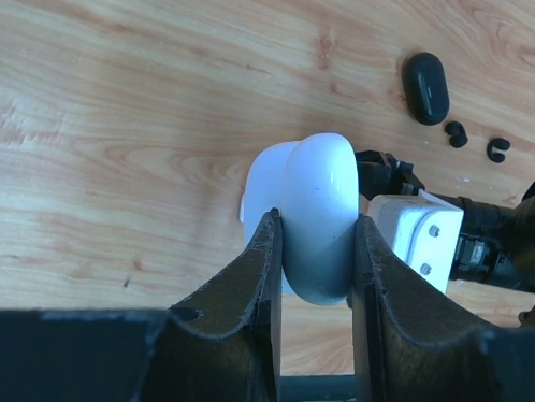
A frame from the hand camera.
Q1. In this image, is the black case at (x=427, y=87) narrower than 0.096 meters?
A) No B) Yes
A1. B)

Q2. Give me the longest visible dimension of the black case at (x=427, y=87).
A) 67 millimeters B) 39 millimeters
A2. A)

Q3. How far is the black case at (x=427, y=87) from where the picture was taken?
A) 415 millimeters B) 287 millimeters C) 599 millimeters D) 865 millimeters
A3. A)

